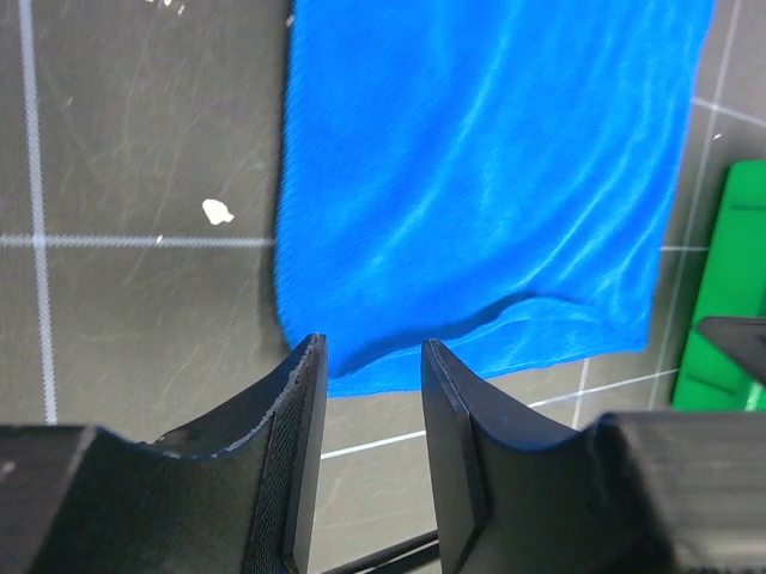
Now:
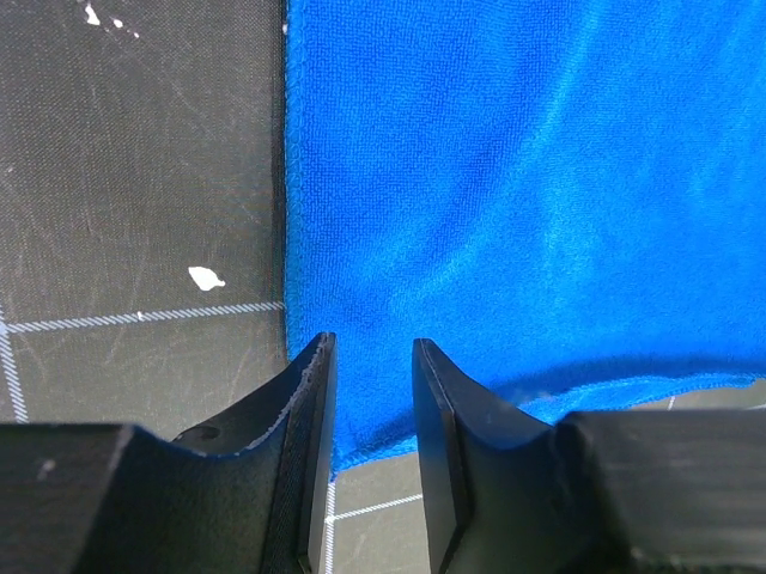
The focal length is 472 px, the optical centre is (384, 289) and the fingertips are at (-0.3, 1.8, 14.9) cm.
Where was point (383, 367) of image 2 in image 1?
[351, 303]
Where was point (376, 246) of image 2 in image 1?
[351, 193]
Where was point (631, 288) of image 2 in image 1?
[540, 252]
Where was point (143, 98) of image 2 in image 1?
[181, 57]
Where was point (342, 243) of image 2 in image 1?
[326, 187]
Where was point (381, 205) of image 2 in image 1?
[356, 160]
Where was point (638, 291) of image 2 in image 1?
[544, 253]
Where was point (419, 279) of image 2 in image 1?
[383, 226]
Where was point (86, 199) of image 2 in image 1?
[127, 133]
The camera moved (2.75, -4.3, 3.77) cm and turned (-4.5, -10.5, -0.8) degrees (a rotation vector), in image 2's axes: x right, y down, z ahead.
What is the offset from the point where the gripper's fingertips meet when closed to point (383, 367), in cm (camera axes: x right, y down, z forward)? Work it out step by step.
Match in image 1: (351, 303)
Lens distortion: small
Corrected for the turn = (351, 303) rotated by (4.5, 10.5, 0.8) degrees = (438, 266)
Disparity in y = 266 - 367 = -101 px
Pixels from centre = 266 - 289 = -23 px
Depth = (focal length * move down - pixels from centre * move ahead) / disparity = (472 * (-4.3) - (-23) * 3.77) / (-101) = (-2029.6 - (-86.71)) / (-101) = -1942.89 / (-101) = 19.2 cm
Right of the camera = (x - centre x) * depth / focal length = (383 - 384) * 19.2 / 472 = 0.0 cm
Down from the camera = (y - centre y) * depth / focal length = (367 - 289) * 19.2 / 472 = 3.2 cm
From the fingertips = (right, down, depth) - fingertips = (0.0, 3.2, 19.2) - (-0.3, 1.8, 14.9) = (0.3, 1.4, 4.3) cm
Between the fingers? no
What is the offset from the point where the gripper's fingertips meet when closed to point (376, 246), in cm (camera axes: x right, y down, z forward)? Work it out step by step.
Match in image 1: (351, 193)
Lens distortion: small
Corrected for the turn = (351, 193) rotated by (4.5, 10.5, 0.8) degrees = (440, 153)
Disparity in y = 153 - 246 = -93 px
Pixels from centre = 153 - 289 = -136 px
Depth = (focal length * move down - pixels from centre * move ahead) / disparity = (472 * (-4.3) - (-136) * 3.77) / (-93) = (-2029.6 - (-512.72)) / (-93) = -1516.88 / (-93) = 16.3 cm
Right of the camera = (x - centre x) * depth / focal length = (376 - 384) * 16.3 / 472 = -0.3 cm
Down from the camera = (y - centre y) * depth / focal length = (246 - 289) * 16.3 / 472 = -1.5 cm
From the fingertips = (right, down, depth) - fingertips = (-0.3, -1.5, 16.3) - (-0.3, 1.8, 14.9) = (0.0, -3.3, 1.4) cm
Between the fingers? no
